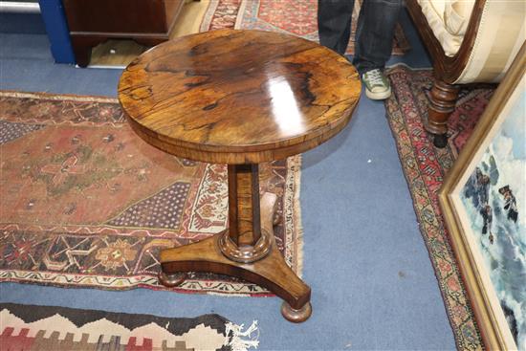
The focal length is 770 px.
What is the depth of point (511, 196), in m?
2.347
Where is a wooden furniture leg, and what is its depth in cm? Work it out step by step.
Location: (244, 247)
Opposite edges: (229, 166), (307, 318)
Size in the image = √((307 − 229)² + (318 − 166)²) = 171 px
Actual size ≈ 53.9 cm
Distance from the camera = focal length × actual size / size in the image = 770 × 53.9 / 171 = 242.7 cm
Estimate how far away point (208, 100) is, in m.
2.050
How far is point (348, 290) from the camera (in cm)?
252.1
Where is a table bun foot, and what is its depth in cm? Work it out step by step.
Location: (296, 313)
Opposite edges: (281, 312), (311, 313)
Size in the image = √((311 − 281)² + (313 − 312)²) = 30 px
Actual size ≈ 9.3 cm
Distance from the camera = focal length × actual size / size in the image = 770 × 9.3 / 30 = 238.7 cm
